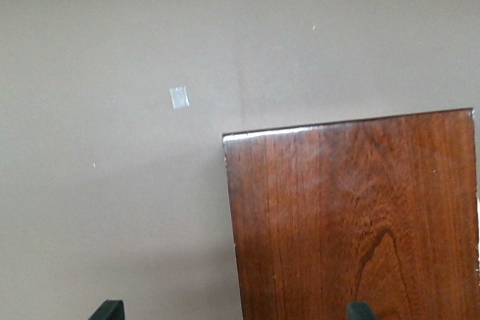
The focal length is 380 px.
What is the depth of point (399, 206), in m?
0.389
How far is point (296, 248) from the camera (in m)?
0.388
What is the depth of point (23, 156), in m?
0.579
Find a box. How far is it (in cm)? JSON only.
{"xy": [360, 262], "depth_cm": 39.3}
